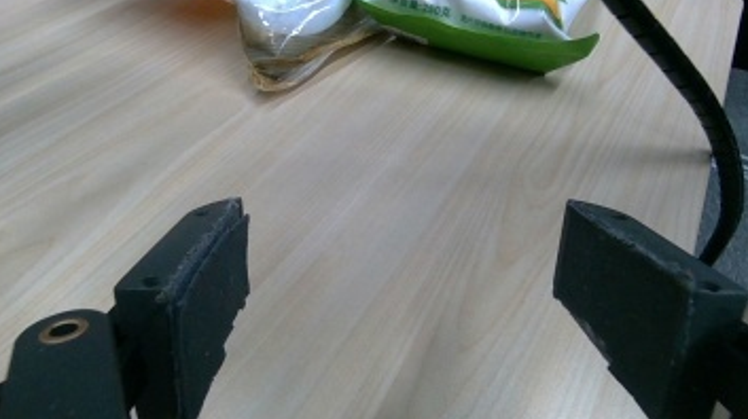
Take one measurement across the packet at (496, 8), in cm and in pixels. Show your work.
Real size ≈ 12.8 cm
Opposite edges: (367, 8), (579, 8)
Size in the image = 579 - 367 = 212 px
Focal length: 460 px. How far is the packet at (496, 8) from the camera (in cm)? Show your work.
Distance = focal length × real size / size in the image = 460 × 12.8 / 212 = 27.8 cm
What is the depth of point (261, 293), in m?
0.183
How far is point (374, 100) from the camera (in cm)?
26.3
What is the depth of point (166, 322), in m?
0.067
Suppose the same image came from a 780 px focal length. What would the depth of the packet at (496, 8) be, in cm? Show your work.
Distance = focal length × real size / size in the image = 780 × 12.8 / 212 = 47.1 cm
